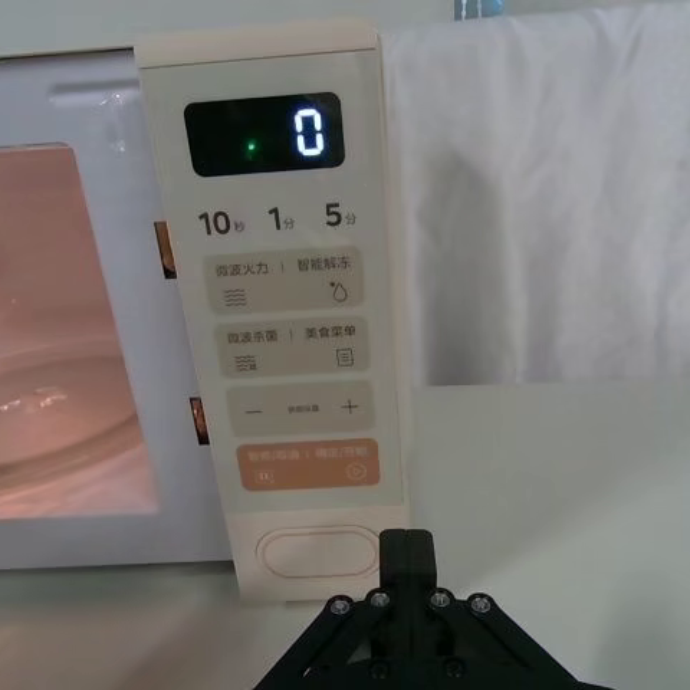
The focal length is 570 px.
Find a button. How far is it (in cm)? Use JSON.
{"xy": [316, 552], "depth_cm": 25.3}
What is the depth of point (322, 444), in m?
0.233
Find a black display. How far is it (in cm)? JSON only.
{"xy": [265, 137], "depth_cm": 19.0}
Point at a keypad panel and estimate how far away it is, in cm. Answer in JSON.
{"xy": [285, 318], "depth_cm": 21.3}
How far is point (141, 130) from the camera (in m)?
0.190
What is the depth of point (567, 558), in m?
0.300
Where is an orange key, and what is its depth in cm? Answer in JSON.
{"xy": [308, 466], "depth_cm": 23.6}
